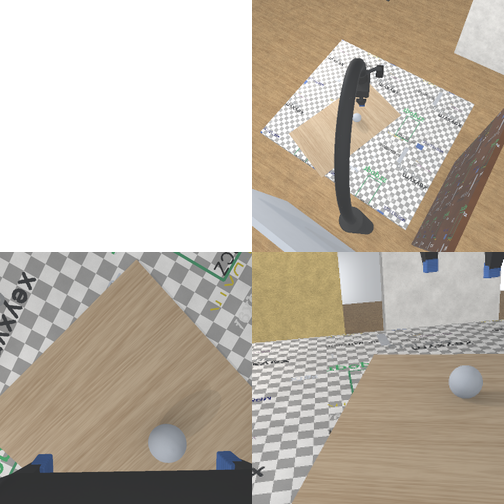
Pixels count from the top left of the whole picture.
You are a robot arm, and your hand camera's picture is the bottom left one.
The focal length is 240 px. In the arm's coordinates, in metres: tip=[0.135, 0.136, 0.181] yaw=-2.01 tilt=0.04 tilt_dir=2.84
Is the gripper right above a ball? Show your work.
Ball: pixel (167, 443)
Going straight down, the gripper lands at: (124, 407)
Offset right in the image ≈ 0.040 m
Offset up in the image ≈ -0.027 m
Image right, in the arm's axes = (cos(yaw), sin(yaw)) = (cos(-2.01), sin(-2.01)) = (-0.425, -0.905)
Image up, in the arm's axes = (-sin(yaw), cos(yaw)) = (0.905, -0.425)
Move = offset right · image right + offset up · image up = 0.040 · (-0.425, -0.905) + (-0.027) · (0.905, -0.425) = (-0.041, -0.025) m
Goal = tip + move = (0.135, 0.136) + (-0.041, -0.025) = (0.094, 0.111) m
Length of the move = √((-0.041)² + (-0.025)²) = 0.048 m
Lined up (within 0.02 m)? 0.048 ≥ 0.02, so no
